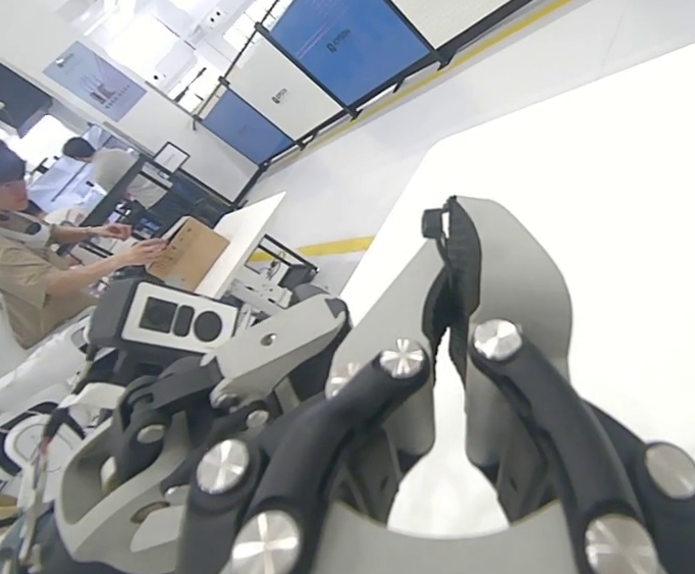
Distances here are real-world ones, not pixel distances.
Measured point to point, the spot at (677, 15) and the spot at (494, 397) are six feet apart.
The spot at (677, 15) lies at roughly four feet from the camera.
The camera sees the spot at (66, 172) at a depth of fifteen feet.
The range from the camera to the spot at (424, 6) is eight feet.
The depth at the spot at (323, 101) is thirteen feet.
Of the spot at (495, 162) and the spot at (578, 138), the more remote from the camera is the spot at (495, 162).
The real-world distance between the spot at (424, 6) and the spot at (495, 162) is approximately nine feet.
